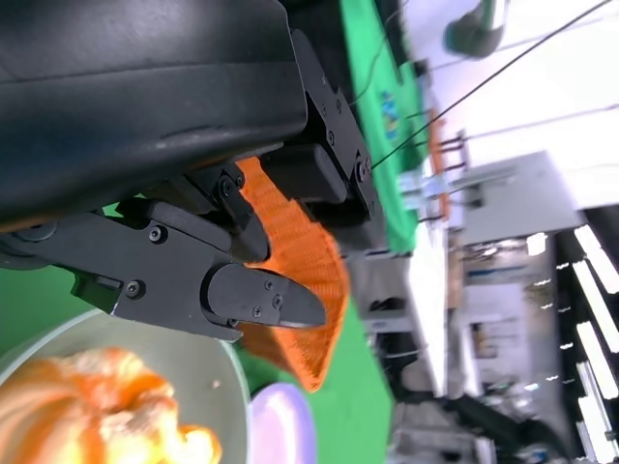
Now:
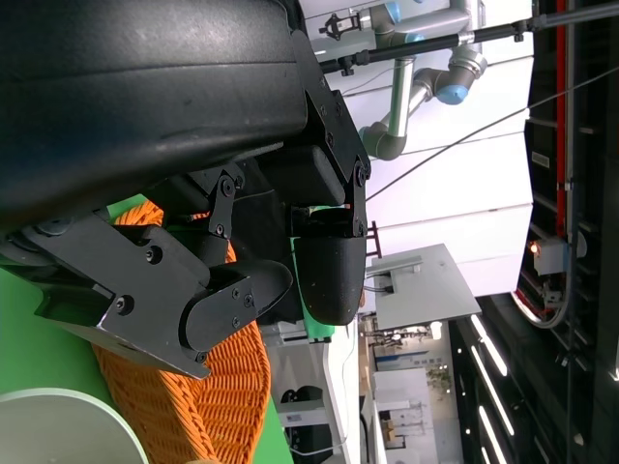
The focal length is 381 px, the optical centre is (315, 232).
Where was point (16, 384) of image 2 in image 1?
hidden
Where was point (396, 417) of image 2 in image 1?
[487, 329]
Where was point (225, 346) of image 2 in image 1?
[304, 259]
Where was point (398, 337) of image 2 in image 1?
[492, 252]
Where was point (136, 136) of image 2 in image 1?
on the gripper
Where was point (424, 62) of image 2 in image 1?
out of view
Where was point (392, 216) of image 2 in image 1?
[481, 123]
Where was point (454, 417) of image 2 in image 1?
[551, 332]
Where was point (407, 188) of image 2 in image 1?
[504, 89]
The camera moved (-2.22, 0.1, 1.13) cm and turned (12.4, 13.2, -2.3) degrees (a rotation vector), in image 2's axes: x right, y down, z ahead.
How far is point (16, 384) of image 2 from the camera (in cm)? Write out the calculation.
In image 1: hidden, so can't triangulate
Depth by eye ≈ 25.6 cm
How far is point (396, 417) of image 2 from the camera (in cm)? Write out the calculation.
In image 1: (487, 329)
Lens distortion: small
Without the rotation = (487, 329) rotated by (-12.4, -13.2, 2.3) degrees = (393, 418)
Parallax in x = 393 − 396 = -3 px, too small to triangulate
Depth by eye ≈ 549.9 cm
